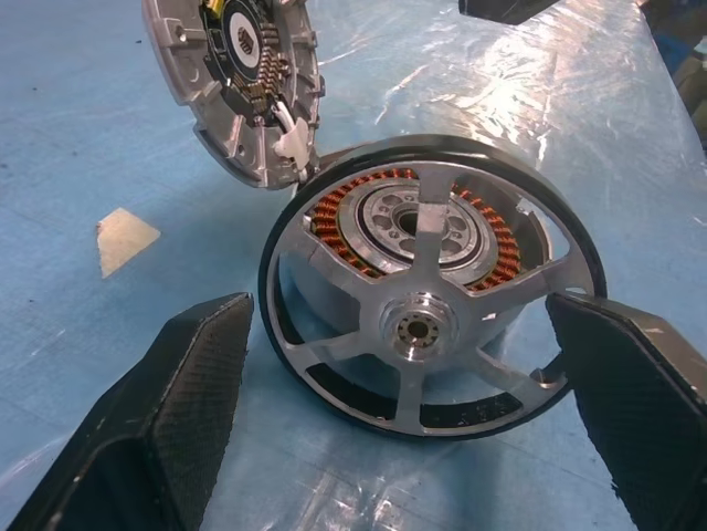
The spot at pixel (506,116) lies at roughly 0.313 meters from the camera.
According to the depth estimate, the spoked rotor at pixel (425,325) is 0.106 meters from the camera.
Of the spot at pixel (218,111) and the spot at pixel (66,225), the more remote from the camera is the spot at pixel (66,225).
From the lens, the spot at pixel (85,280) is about 0.152 meters away.
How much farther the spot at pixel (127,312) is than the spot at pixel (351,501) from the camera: 0.030 meters.
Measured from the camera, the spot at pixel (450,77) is 0.345 meters away.
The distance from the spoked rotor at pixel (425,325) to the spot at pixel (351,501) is 0.053 meters.
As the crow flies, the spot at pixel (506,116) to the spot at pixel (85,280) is 0.285 meters.
